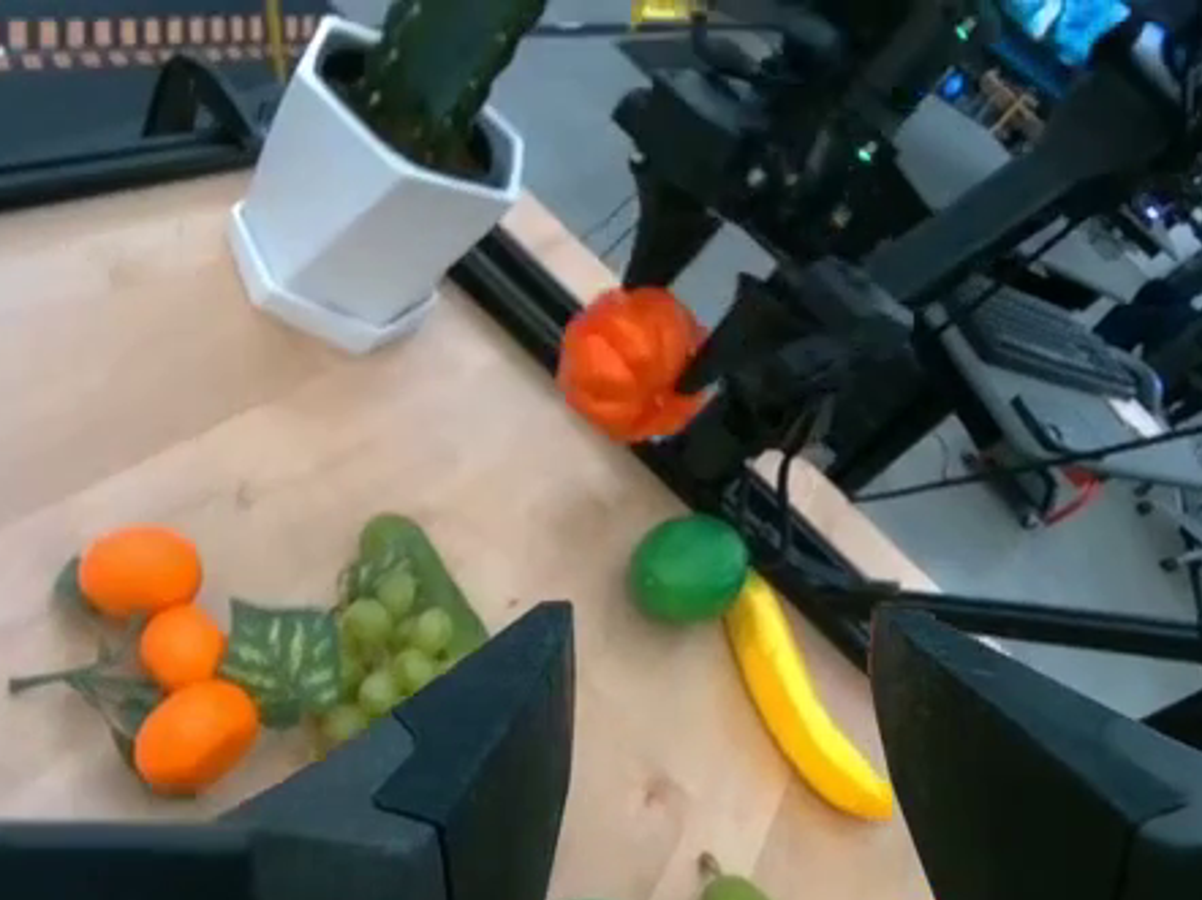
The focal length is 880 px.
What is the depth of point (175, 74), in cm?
56.9
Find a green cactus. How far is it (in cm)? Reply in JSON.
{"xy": [441, 55], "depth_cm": 44.5}
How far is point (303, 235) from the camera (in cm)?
48.8
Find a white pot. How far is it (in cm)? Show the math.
Position in the image: (354, 227)
Opposite edges: (267, 142), (466, 250)
Apparent size = sqrt((466 - 267)^2 + (250 - 142)^2) = 226 px
Physical size ≈ 11.9 cm
Depth = focal length * physical size / apparent size = 880 * 11.9 / 226 = 46.3 cm
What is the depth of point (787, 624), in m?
0.639
